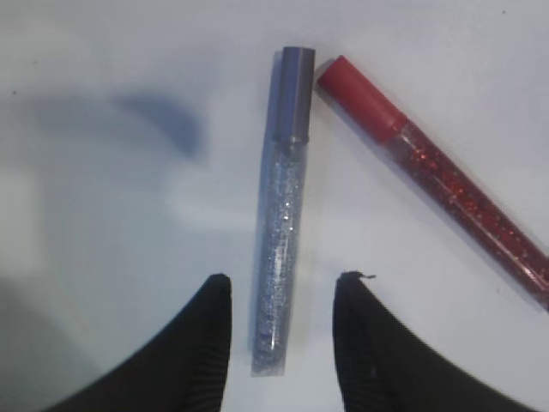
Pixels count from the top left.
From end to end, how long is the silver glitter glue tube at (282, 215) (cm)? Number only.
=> 13.6
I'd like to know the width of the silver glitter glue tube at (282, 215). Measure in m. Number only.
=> 0.017
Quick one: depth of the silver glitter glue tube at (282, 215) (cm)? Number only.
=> 16.1
